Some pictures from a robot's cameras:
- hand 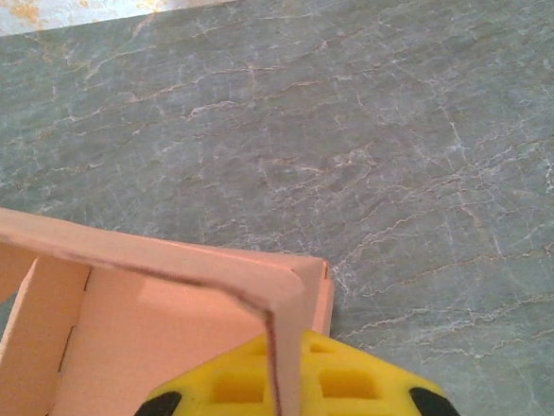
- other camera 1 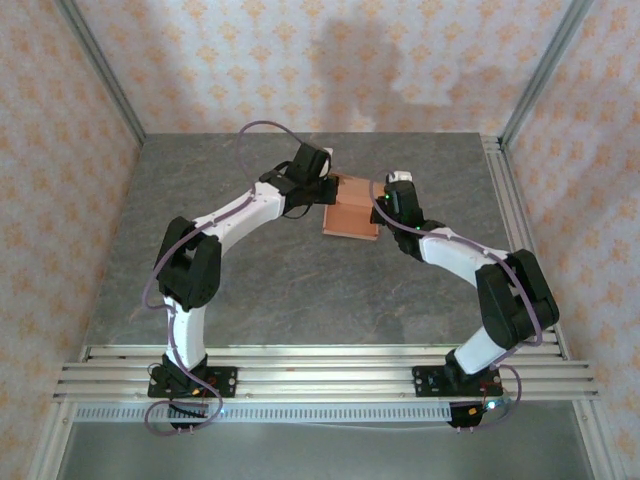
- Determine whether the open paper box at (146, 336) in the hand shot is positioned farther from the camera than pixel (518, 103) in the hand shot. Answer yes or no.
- no
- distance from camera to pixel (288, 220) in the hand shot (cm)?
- 24.4cm
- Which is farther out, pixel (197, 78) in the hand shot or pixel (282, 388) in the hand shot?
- pixel (197, 78) in the hand shot
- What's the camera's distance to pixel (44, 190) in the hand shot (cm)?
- 30.3cm
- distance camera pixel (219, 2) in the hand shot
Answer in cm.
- 38.7cm
